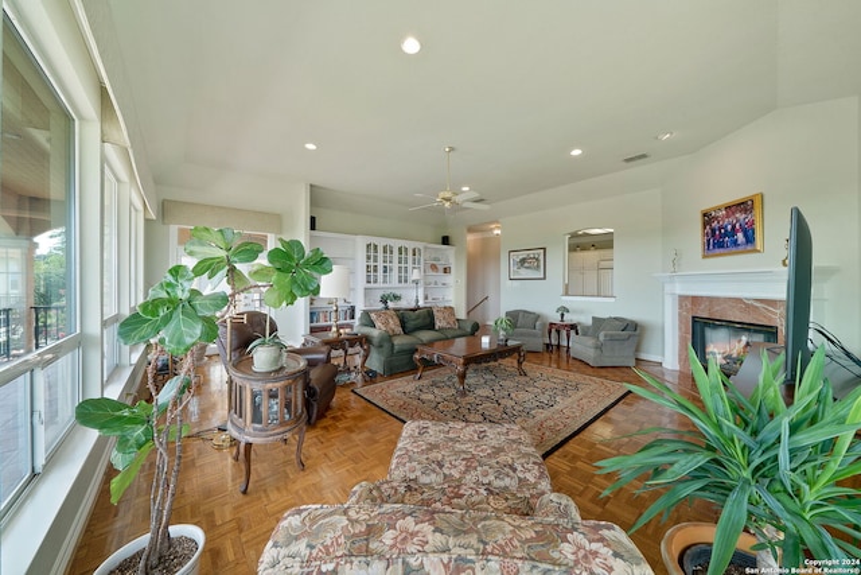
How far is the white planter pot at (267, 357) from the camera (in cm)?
177.7
